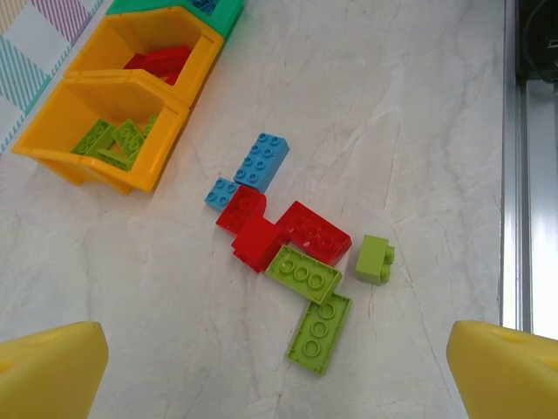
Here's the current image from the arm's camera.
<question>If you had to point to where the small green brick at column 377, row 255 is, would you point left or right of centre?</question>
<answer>Right.</answer>
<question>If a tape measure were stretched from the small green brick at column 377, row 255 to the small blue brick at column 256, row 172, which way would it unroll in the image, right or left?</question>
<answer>Left.</answer>
